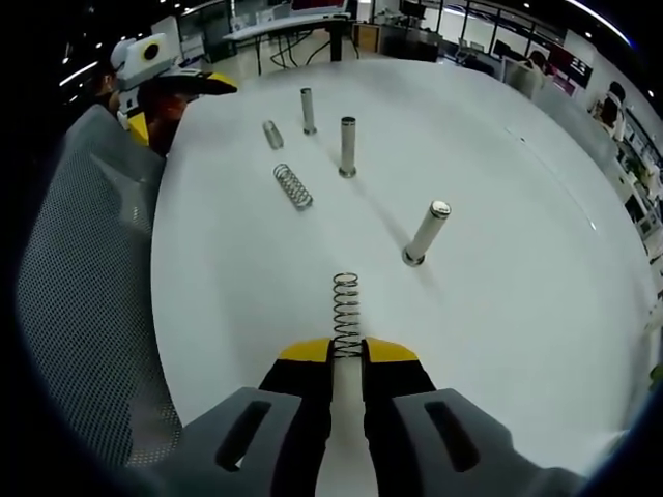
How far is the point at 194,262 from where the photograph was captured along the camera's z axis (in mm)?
156

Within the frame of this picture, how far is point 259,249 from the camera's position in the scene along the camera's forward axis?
0.162m

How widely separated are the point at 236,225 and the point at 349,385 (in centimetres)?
15.2

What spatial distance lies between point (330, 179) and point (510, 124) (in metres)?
0.455

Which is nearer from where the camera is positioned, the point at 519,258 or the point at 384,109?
the point at 519,258

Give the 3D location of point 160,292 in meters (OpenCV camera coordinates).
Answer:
(-0.158, 0.041, 0.141)

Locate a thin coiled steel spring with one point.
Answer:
(346, 307)

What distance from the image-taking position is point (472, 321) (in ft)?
0.429

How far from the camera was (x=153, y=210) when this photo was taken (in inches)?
7.97

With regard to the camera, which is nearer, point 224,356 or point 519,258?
point 224,356

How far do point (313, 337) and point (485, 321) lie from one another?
12.4 centimetres

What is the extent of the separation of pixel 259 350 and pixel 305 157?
0.187 metres

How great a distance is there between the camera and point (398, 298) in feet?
0.466

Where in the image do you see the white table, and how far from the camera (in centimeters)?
(518,259), 15.5 centimeters

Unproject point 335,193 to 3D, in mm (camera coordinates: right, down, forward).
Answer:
(-4, -46, 191)

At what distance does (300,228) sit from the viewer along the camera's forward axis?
0.172m

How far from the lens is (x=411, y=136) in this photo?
0.244 meters

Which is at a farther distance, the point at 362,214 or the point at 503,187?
the point at 503,187

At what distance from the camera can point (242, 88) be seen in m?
0.377
